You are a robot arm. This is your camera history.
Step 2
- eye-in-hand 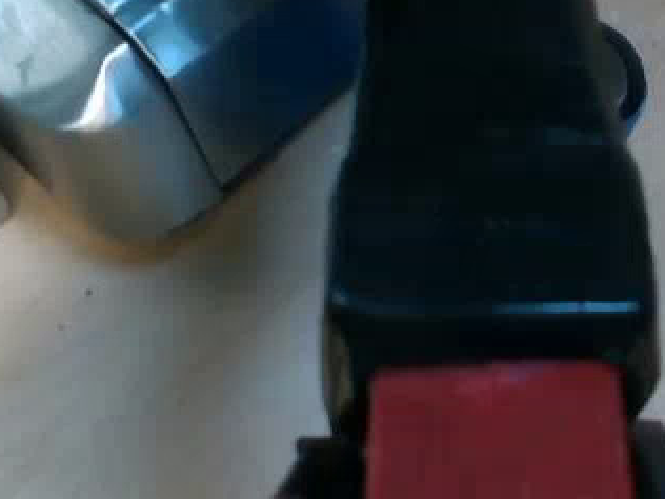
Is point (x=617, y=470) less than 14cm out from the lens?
yep
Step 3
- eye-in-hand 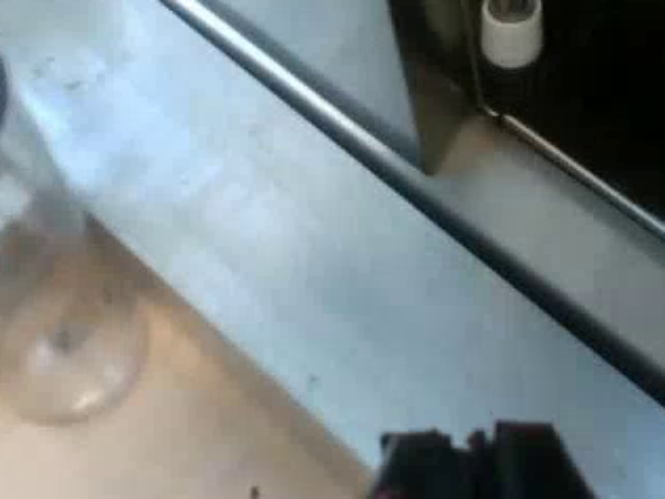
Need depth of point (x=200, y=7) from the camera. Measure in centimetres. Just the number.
32.4
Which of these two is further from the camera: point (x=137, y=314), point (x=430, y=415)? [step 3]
point (x=137, y=314)
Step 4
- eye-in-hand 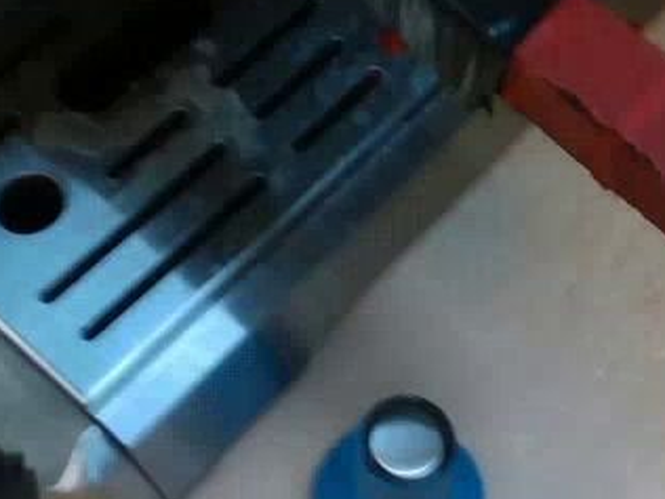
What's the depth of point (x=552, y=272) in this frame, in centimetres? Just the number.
41.0
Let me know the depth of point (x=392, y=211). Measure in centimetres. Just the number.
37.0
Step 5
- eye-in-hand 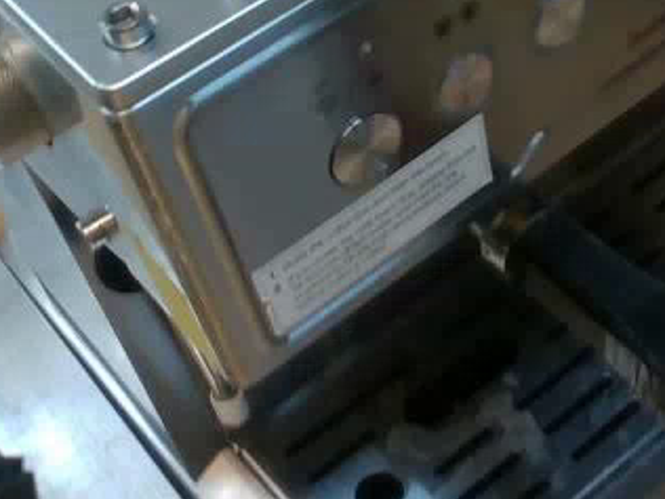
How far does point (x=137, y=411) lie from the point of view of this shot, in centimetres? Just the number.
53.5
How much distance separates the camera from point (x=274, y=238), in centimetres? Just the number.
28.9
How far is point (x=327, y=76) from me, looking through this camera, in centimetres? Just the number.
26.9
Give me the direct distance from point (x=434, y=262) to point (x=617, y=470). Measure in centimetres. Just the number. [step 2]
2.1
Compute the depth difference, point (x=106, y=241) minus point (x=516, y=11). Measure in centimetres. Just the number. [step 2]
16.4
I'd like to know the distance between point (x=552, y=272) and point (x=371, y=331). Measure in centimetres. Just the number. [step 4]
6.2
